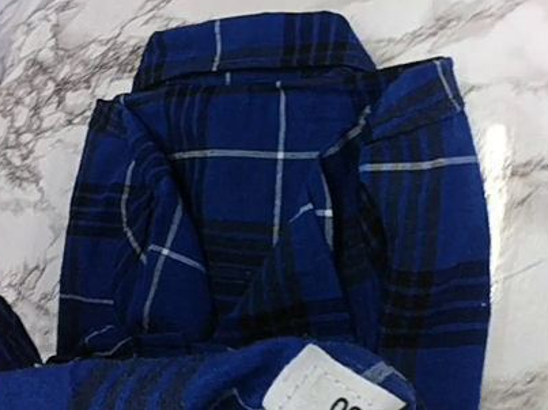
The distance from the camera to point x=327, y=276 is 21.1 centimetres.
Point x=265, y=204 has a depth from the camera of 24.5 centimetres.
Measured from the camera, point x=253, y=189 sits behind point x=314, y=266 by 3.6 centimetres.
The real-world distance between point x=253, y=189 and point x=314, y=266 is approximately 5.9 centimetres.
